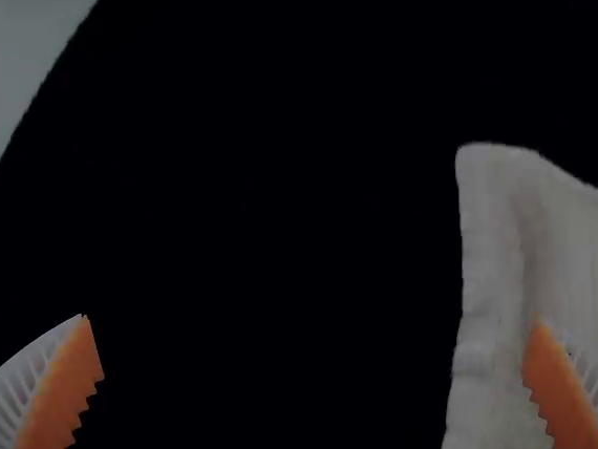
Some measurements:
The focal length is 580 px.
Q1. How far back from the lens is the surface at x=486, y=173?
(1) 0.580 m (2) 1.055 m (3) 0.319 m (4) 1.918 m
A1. 3

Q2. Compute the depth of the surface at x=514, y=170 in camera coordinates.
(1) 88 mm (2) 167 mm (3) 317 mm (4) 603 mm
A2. 3

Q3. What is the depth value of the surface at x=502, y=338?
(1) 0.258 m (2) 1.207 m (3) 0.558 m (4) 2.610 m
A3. 1

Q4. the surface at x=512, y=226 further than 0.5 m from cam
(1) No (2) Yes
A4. 1

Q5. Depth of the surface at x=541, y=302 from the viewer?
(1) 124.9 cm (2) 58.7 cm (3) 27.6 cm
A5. 3

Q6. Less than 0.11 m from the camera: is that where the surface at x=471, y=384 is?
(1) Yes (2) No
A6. 2

